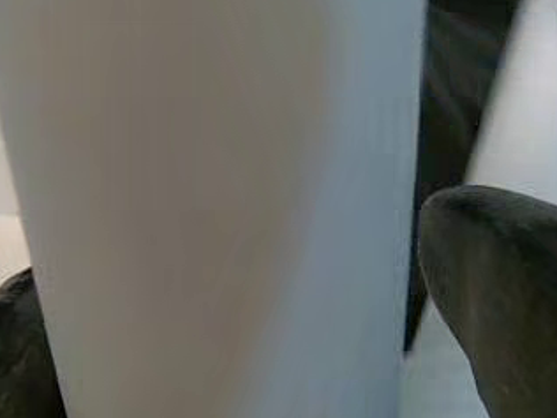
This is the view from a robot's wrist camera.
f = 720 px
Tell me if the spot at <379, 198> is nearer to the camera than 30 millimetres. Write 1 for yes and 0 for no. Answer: 0
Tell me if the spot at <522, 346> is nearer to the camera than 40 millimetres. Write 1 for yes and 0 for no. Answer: 0
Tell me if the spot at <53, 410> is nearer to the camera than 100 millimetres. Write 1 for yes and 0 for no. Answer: 1
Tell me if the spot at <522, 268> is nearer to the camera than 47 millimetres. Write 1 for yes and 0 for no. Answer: 0
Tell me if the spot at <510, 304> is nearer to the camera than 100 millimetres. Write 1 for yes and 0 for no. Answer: 1
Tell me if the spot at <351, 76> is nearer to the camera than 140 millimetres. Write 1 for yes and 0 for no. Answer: 1
